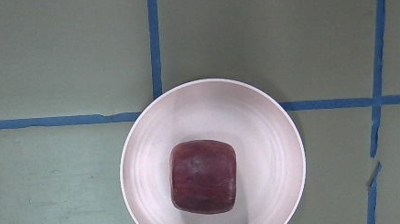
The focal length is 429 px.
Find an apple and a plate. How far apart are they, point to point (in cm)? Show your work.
Apple: pixel (203, 175), depth ≈ 39.8 cm
Plate: pixel (148, 209), depth ≈ 47.2 cm
Difference across the image ≈ 6.7 cm
Depth difference = 47.2 − 39.8 = 7.4 cm
Total distance = √(difference across the image² + depth difference²) = √(6.7² + 7.4²) = 10.0 cm
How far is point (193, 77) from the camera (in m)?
0.454
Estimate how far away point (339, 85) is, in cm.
46.0
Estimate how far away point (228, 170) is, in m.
0.398
